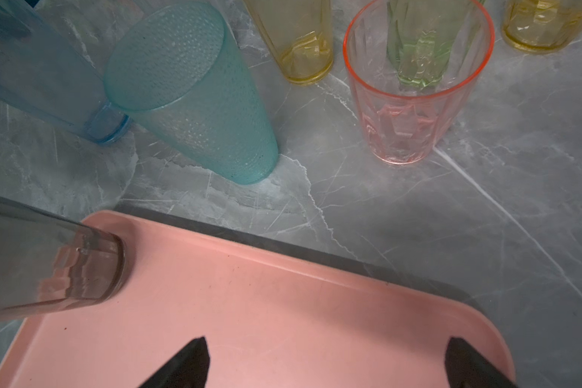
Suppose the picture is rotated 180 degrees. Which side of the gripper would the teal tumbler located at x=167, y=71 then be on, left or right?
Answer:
right
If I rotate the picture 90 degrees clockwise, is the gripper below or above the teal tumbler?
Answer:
below
